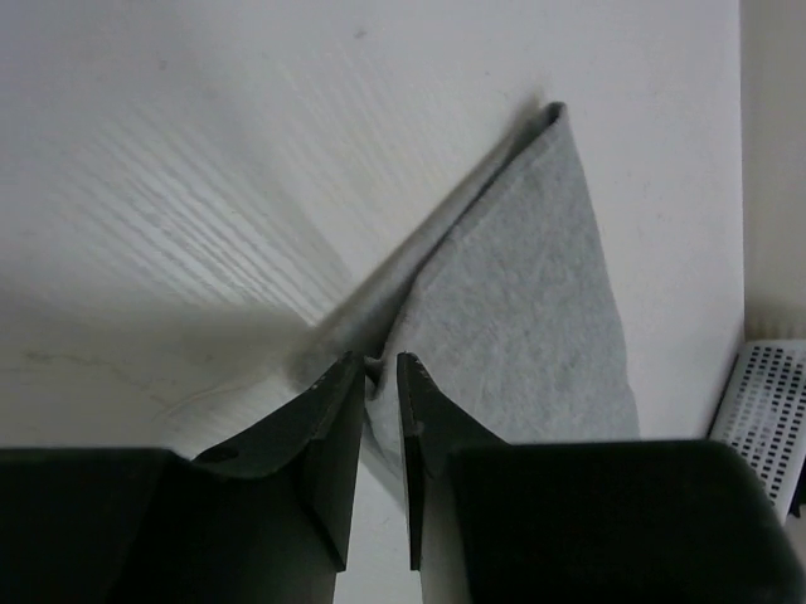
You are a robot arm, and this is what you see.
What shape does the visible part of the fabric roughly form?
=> The visible part of the fabric is roughly triangular.
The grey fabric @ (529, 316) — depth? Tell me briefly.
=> Close to 24.7 centimeters.
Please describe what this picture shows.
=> The picture shows a dark two-fingered gripper over a piece of grey cloth on a pale surface, with part of a light object with rows of small dark dots at the right edge.
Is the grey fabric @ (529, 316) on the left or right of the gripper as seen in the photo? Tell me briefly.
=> Easy: right.
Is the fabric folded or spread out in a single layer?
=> The fabric is folded.
